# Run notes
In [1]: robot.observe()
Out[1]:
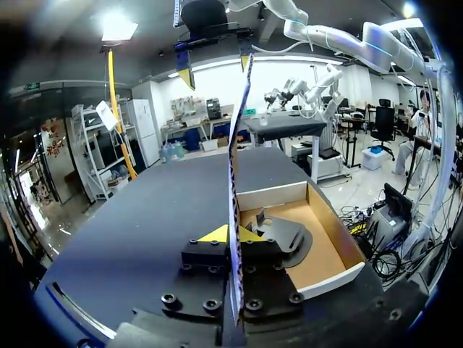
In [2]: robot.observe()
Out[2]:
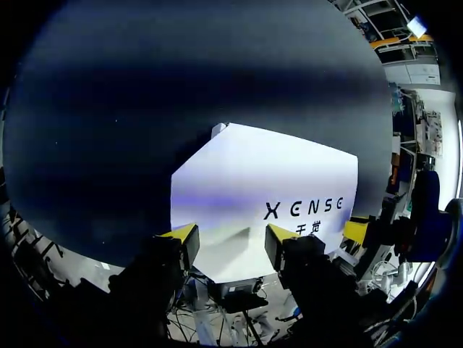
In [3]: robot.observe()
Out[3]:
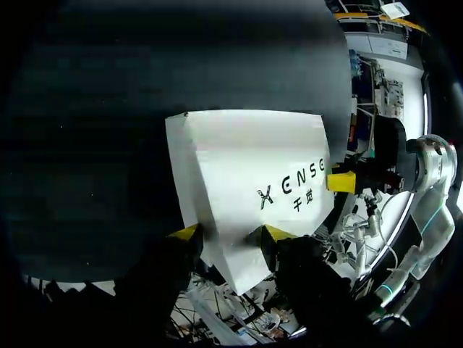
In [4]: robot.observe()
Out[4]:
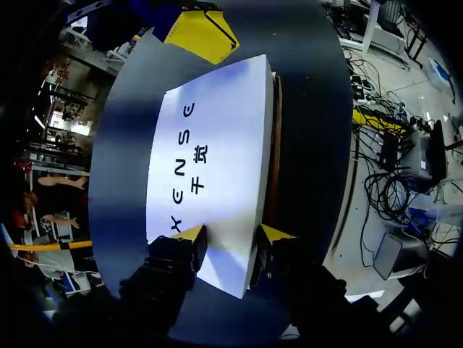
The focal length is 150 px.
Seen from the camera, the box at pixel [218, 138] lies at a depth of 0.1 m.
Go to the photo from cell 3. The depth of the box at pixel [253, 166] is 0.1 m.
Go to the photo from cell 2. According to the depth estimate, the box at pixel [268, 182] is 0.1 m from the camera.
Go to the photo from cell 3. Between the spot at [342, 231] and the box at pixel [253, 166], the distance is 2.0 m.
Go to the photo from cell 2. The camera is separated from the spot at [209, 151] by 0.1 m.
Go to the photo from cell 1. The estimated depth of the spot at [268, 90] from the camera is 4.2 m.
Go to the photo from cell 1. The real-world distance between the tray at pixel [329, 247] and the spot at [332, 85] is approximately 1.6 m.
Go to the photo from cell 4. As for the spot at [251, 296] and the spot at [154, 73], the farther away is the spot at [154, 73].
